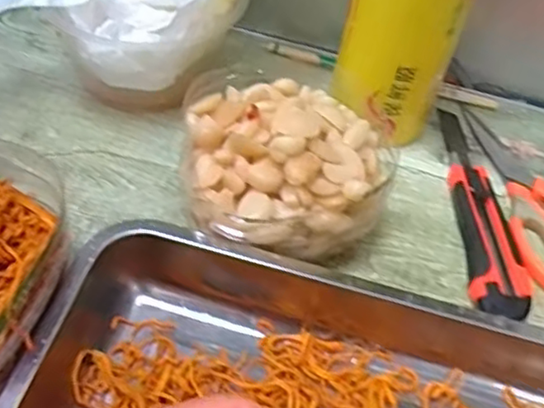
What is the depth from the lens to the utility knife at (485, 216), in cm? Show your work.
Edges: (453, 112), (493, 315)
Real span across the line of sight ≈ 16.1 cm
Span in pixels = √((493 − 453)² + (315 − 112)²) = 207 px
Focal length ≈ 650 px
Distance = focal length × real span / span in pixels = 650 × 16.1 / 207 = 50.6 cm
